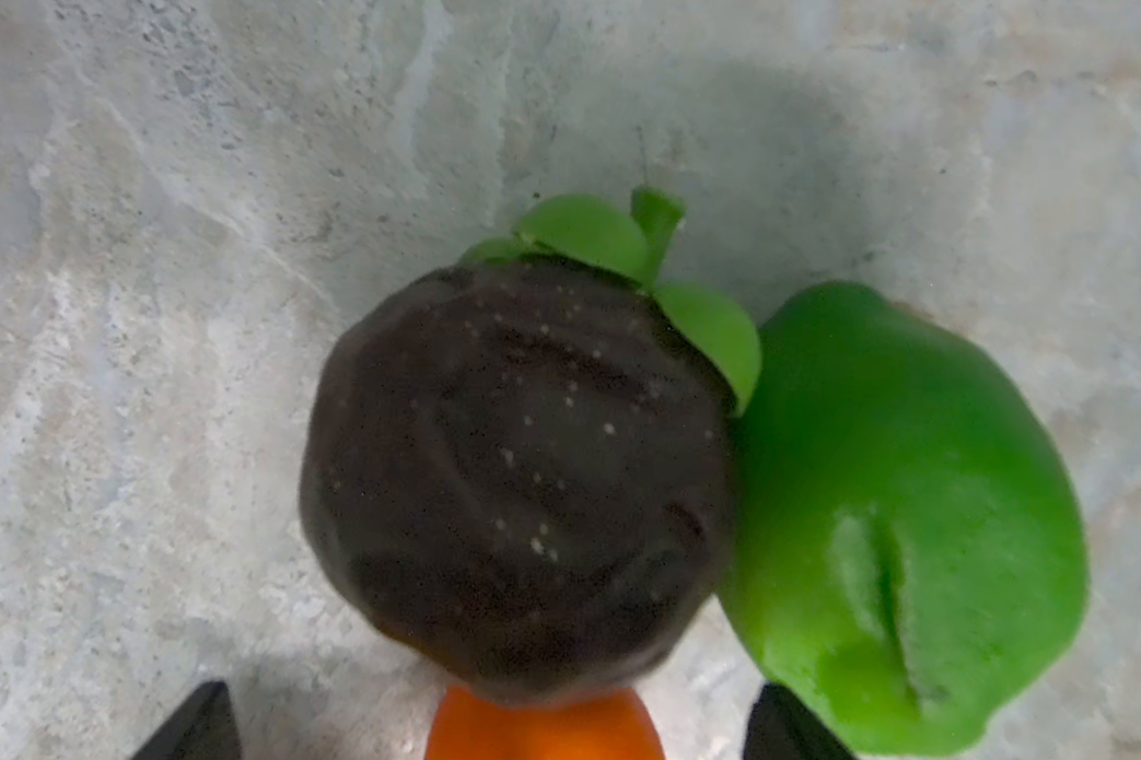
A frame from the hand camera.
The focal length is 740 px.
Operator: If we cropped this photo down to only its right half, would the lime still be in it?
Robot: Yes
Operator: Which side of the lime is the midpoint between the dark fruit near (511, 486) and the lime, right or left?
Robot: Left
